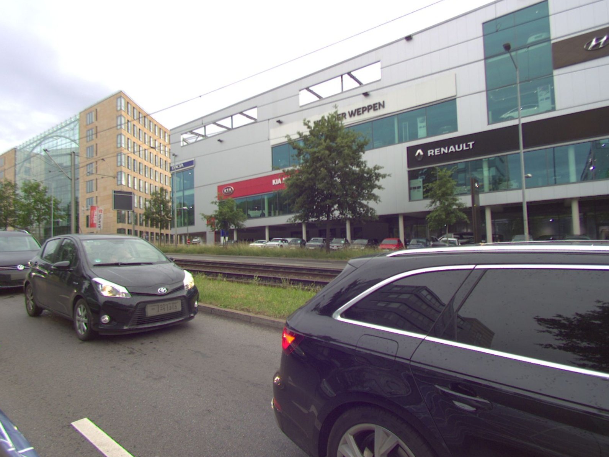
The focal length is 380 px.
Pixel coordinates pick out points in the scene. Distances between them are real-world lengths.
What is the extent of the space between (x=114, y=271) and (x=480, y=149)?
33.1 m

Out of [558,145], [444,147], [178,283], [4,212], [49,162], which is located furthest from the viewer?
[4,212]

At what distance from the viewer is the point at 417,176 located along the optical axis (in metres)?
44.1

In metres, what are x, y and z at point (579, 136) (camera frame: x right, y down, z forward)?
(20.24, -6.62, 28.46)

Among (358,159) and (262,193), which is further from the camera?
(262,193)

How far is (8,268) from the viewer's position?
30.6ft

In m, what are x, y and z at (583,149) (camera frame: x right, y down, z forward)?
(20.49, -5.67, 28.42)

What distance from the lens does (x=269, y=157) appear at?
157 ft

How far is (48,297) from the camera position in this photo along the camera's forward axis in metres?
6.13

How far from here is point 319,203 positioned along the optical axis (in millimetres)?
30651

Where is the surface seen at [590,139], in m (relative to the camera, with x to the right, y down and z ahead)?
(20.80, -6.31, 28.17)

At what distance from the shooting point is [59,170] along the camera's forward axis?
27270 millimetres

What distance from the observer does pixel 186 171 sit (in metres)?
58.8

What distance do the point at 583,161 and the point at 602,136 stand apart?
1.93 m

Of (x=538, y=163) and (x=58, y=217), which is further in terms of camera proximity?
(x=58, y=217)

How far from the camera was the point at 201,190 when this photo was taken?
56.4 metres

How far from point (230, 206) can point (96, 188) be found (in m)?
51.4

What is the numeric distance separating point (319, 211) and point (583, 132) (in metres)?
20.1

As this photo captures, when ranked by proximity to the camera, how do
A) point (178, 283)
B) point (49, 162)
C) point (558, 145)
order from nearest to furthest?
point (178, 283) < point (49, 162) < point (558, 145)

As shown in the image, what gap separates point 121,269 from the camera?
18.4 feet

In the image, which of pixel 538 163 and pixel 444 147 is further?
pixel 444 147

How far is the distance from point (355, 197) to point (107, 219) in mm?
58664

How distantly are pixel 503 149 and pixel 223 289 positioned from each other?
29.7 meters
